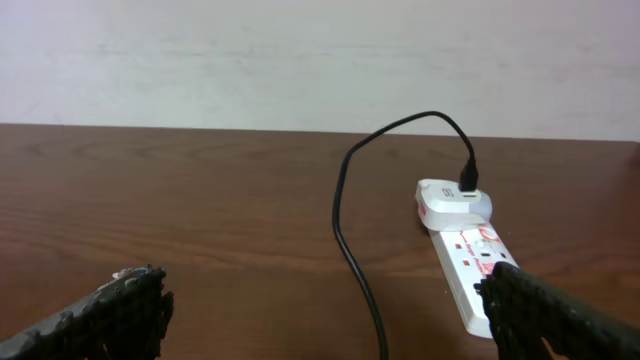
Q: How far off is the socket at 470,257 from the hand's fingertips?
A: 10.1 in
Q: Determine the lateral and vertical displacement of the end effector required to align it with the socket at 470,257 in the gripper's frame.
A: right 5.6 in and down 4.8 in
